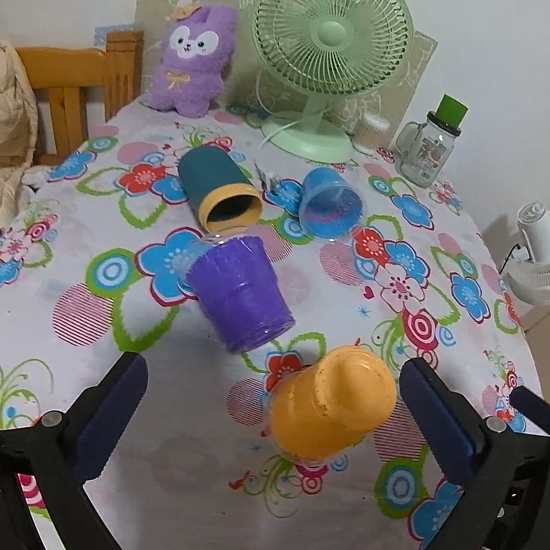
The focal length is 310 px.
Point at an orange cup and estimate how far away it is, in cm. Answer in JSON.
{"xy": [324, 407], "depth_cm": 14.7}
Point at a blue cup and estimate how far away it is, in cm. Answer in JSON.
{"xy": [332, 206], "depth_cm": 38.7}
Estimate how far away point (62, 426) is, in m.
0.061
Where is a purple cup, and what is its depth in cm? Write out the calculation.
Position in the image: (233, 280)
Edges: (203, 310), (277, 279)
Apparent span = √((277 − 203)² + (310 − 279)²) = 80 px
Real span ≈ 6.0 cm
Distance = focal length × real span / apparent span = 310 × 6.0 / 80 = 23.2 cm
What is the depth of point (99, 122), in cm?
57.8
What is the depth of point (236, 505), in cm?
16.2
